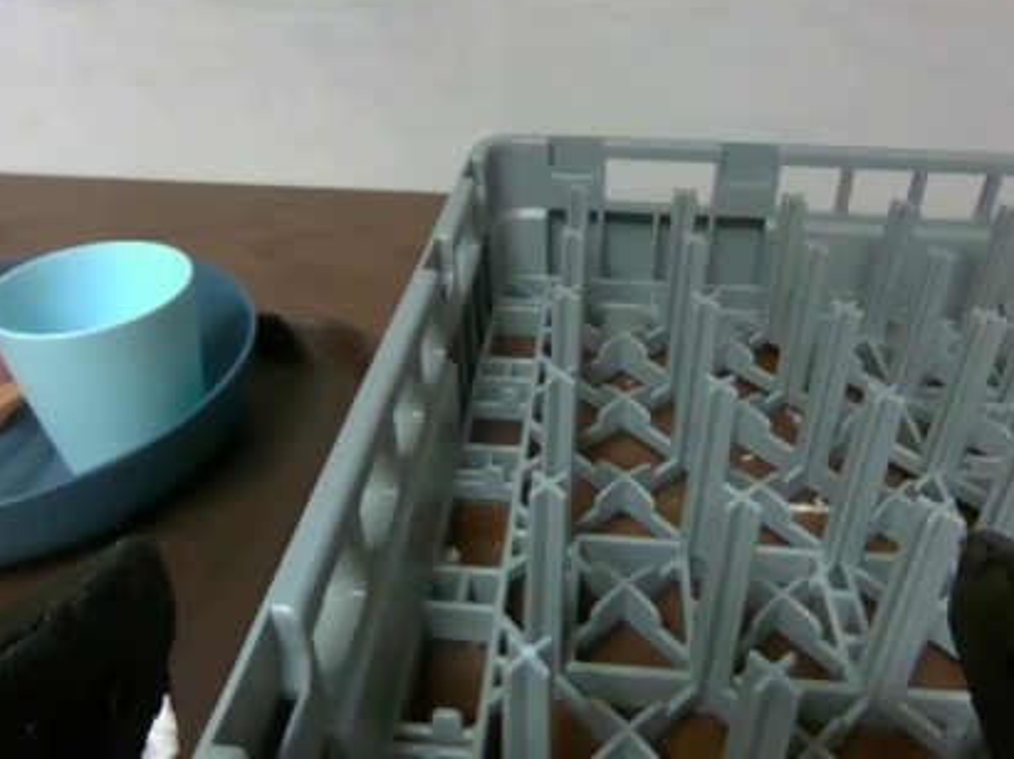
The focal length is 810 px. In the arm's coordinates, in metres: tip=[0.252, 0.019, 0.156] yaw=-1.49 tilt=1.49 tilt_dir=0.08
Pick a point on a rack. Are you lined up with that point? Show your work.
Rack: at (748, 510)
Going straight down, the gripper lands: below the image
Gap right in the image ~ 0.054 m
Gap up in the image ~ 0.102 m
Image right, in the arm's axes = (cos(yaw), sin(yaw)) = (cos(-1.49), sin(-1.49)) = (0.081, -0.997)
Image up, in the arm's axes = (-sin(yaw), cos(yaw)) = (0.997, 0.081)
Move = gap right * image right + gap up * image up = 0.054 * (0.081, -0.997) + 0.102 * (0.997, 0.081) = (0.106, -0.046) m
New position = tip + move = (0.252, 0.019) + (0.106, -0.046) = (0.358, -0.027) m
Distance to move = sqrt(0.106**2 + (-0.046)**2) = 0.116 m
Lined up (within 0.02 m)? 0.116 >= 0.02, so no
